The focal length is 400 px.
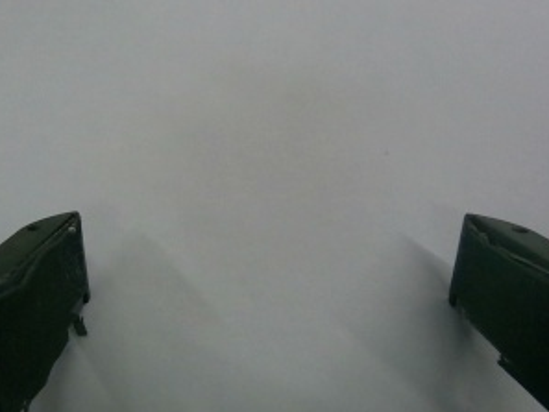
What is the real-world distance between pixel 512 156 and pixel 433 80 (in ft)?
0.114

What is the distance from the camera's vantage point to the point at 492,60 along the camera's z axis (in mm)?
146

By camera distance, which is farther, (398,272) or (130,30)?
(130,30)

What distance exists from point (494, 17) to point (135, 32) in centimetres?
13.2

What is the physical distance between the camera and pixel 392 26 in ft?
0.494

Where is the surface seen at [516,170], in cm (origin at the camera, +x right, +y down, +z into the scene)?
(7.1, -1.0, 12.5)

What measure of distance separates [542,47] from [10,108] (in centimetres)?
18.3

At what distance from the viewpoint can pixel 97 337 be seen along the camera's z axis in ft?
0.302

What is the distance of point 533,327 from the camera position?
69 millimetres

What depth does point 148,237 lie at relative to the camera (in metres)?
0.105

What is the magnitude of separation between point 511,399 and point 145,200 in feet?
0.333

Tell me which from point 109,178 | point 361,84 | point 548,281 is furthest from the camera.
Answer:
point 361,84

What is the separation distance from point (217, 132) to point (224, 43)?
1.54 inches

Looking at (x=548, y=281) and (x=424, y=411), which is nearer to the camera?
(x=548, y=281)

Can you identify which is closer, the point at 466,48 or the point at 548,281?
the point at 548,281

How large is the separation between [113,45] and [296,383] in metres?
0.123

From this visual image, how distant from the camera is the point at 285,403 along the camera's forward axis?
0.090 meters

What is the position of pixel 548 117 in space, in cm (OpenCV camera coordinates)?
(8.6, -2.8, 13.6)

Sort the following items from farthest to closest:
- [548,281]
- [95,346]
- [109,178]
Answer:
[109,178] > [95,346] > [548,281]

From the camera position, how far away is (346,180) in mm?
118

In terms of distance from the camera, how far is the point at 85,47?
0.135 meters

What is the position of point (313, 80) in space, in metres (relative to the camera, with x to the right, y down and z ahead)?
(0.013, -0.042, 0.135)

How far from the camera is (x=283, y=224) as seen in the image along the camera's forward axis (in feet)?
0.362
